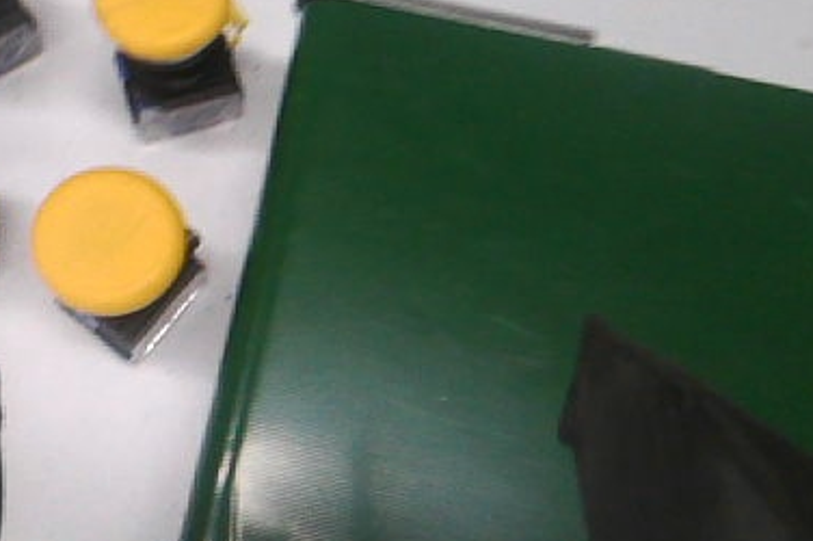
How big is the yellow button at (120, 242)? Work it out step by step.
True size: about 3.8 cm
Edge pixels: (33, 242), (187, 242)
Apparent size = 187 - 33 = 154 px
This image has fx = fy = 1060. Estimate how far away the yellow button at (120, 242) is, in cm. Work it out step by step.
Distance = focal length * true size / apparent size = 1060 * 3.8 / 154 = 26.2 cm
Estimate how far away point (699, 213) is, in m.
0.28
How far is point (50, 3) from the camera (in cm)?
36.8
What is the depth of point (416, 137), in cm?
28.0
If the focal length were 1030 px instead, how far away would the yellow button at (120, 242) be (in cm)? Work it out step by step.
Distance = focal length * true size / apparent size = 1030 * 3.8 / 154 = 25.4 cm
